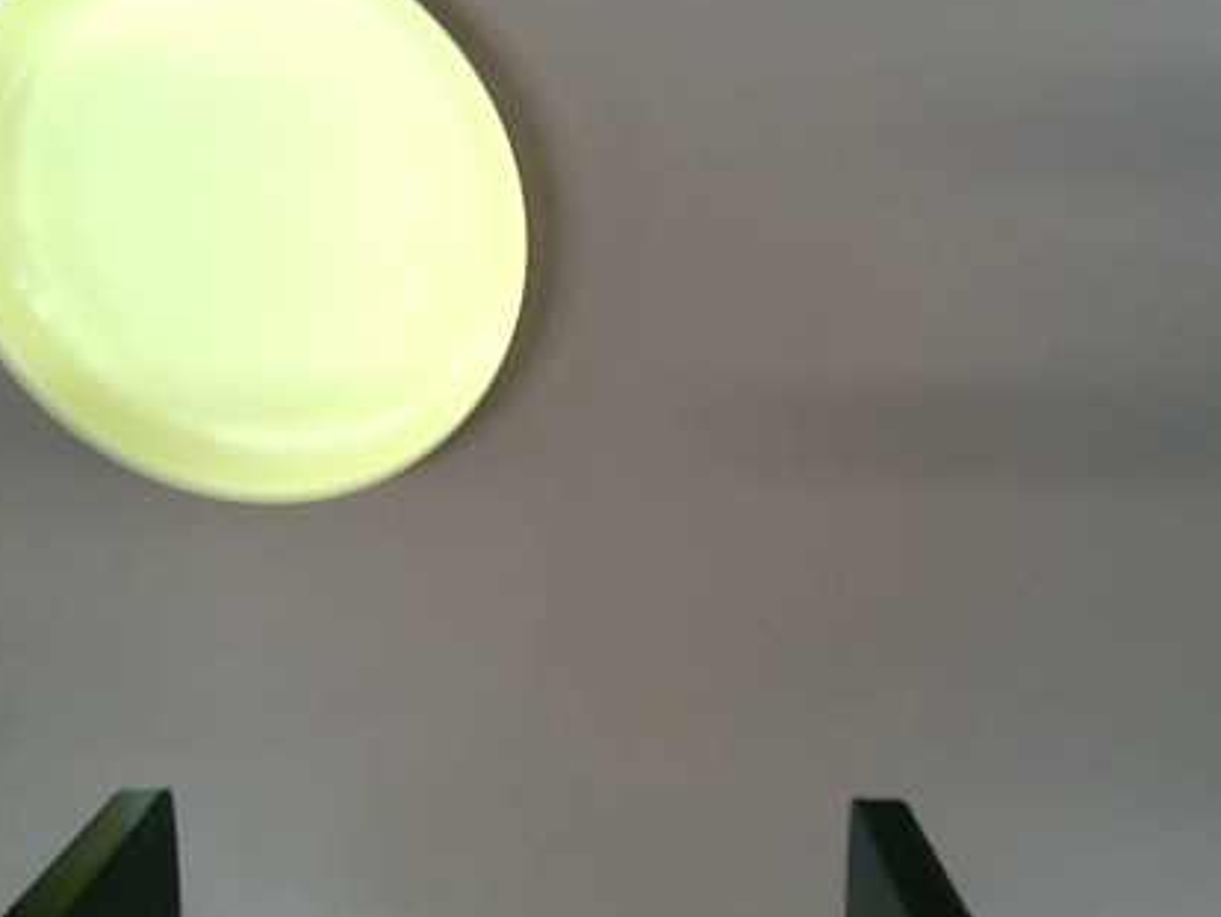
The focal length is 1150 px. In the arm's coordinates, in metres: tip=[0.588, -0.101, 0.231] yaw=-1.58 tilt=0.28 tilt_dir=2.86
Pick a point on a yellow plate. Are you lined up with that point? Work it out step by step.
Yellow plate: at (231, 201)
Where the gripper would land: (612, 328)
Offset right in the image ≈ -0.121 m
Offset up in the image ≈ 0.044 m
Image right, in the arm's axes = (cos(yaw), sin(yaw)) = (cos(-1.58), sin(-1.58)) = (-0.009, -1.000)
Image up, in the arm's axes = (-sin(yaw), cos(yaw)) = (1.000, -0.009)
Move = offset right × image right + offset up × image up = -0.121 × (-0.009, -1.000) + 0.044 × (1.000, -0.009) = (0.045, 0.121) m
New position = tip + move = (0.588, -0.101) + (0.045, 0.121) = (0.633, 0.020) m
Distance to move = √(0.045² + 0.121²) = 0.129 m
Lined up (within 0.02 m)? 0.129 ≥ 0.02, so no
